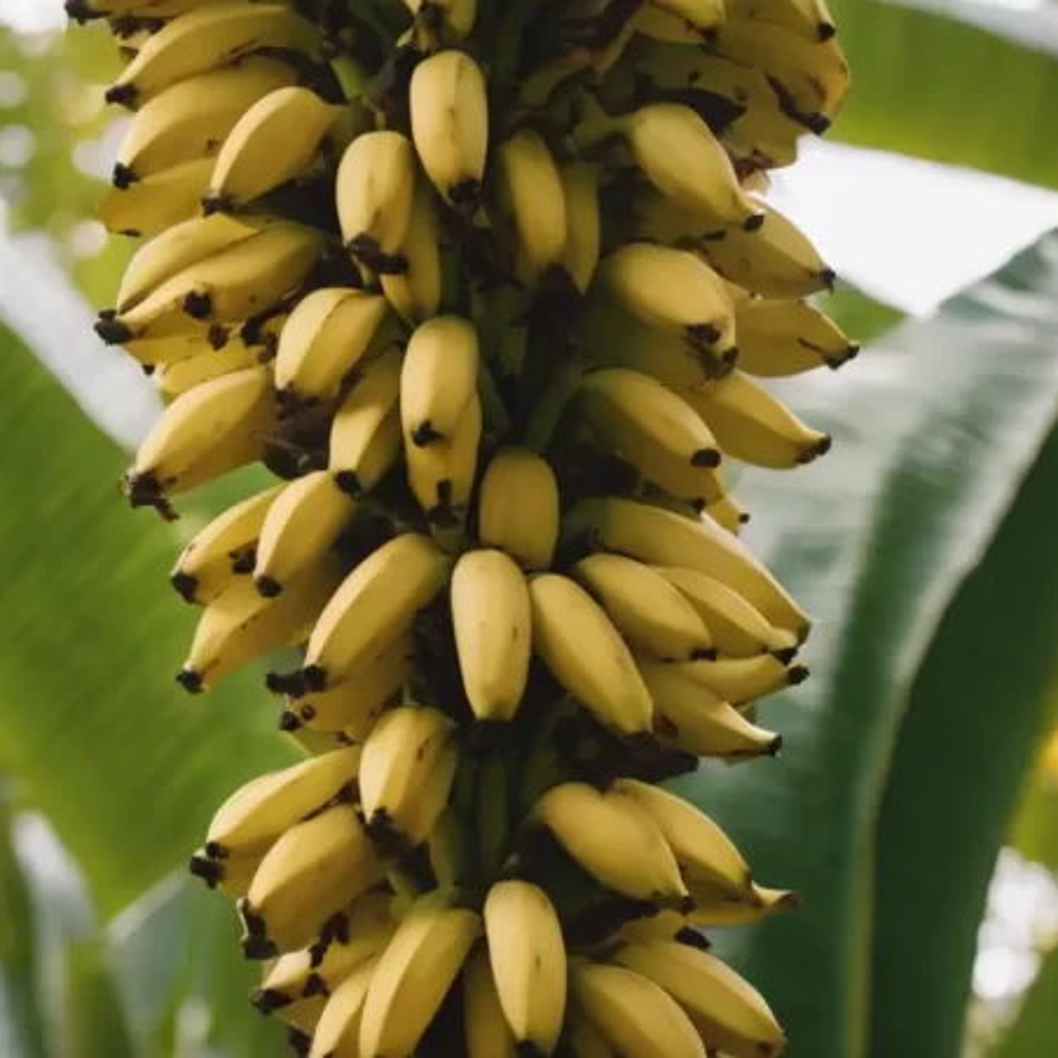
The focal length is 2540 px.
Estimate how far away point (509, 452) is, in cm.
116.0
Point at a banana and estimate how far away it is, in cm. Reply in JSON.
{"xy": [689, 553], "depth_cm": 119.0}
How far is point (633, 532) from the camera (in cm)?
119.0
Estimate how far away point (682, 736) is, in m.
1.185
